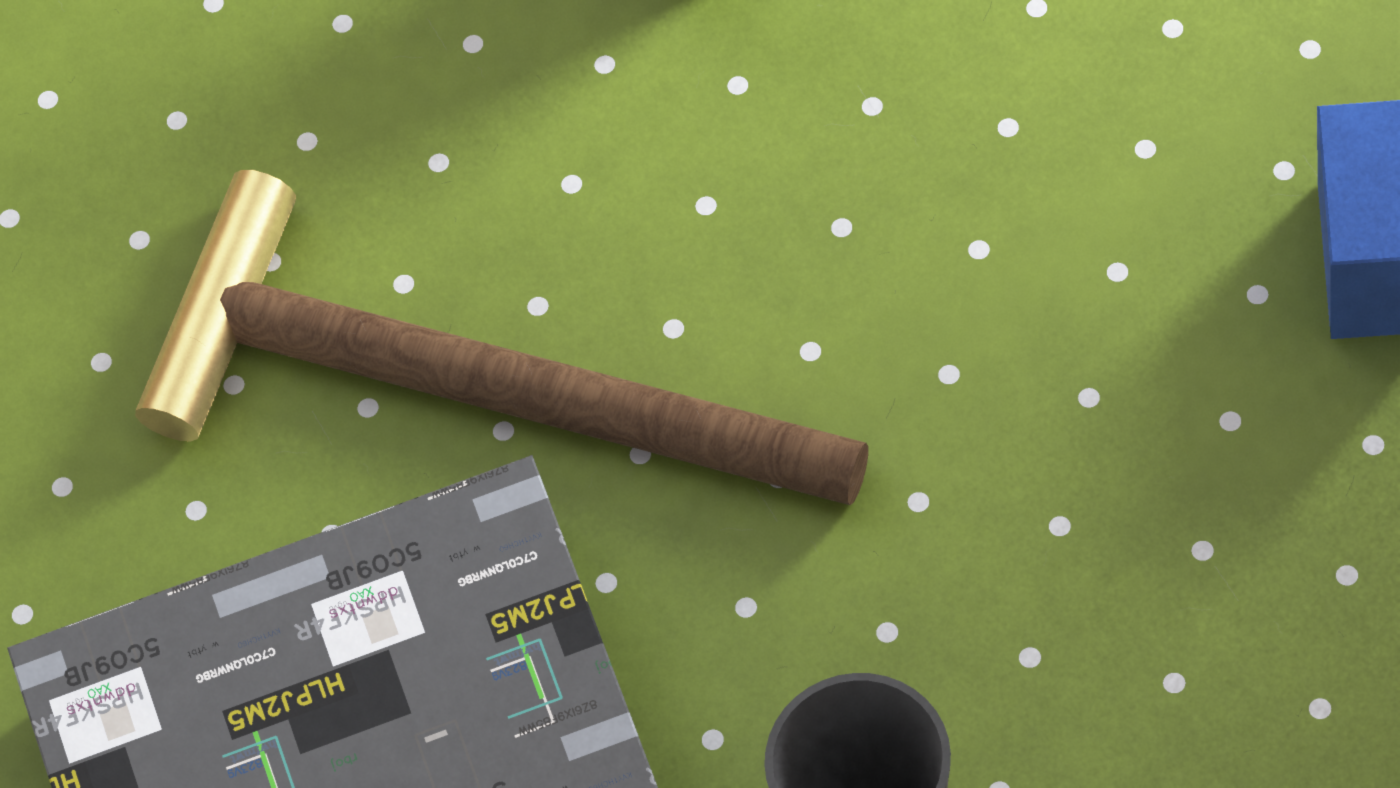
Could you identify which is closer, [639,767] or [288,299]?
[639,767]

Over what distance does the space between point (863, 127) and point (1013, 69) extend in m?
0.065

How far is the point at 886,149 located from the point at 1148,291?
124 mm

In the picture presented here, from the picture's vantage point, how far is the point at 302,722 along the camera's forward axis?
197.5cm

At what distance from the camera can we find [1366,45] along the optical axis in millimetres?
2120

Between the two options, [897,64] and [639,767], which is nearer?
[639,767]

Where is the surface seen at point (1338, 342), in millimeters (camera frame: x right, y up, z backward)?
(249, 20, -2064)

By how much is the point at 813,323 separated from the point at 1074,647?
174mm

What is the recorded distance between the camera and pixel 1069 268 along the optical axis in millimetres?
2091

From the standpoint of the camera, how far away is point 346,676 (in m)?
1.982

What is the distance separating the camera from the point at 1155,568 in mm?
2031

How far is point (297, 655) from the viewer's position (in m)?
1.988

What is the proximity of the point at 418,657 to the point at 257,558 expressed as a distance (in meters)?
0.076

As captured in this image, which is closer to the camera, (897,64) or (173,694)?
(173,694)

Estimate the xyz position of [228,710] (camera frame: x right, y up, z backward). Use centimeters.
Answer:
(-17.6, -11.8, -198.1)

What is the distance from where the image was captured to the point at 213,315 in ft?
6.871

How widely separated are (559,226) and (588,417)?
99mm

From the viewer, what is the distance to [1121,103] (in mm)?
2120

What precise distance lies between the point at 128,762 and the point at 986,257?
39.7 cm

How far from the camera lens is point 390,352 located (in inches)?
81.89

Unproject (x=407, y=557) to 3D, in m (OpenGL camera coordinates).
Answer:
(-0.110, -0.062, -2.000)
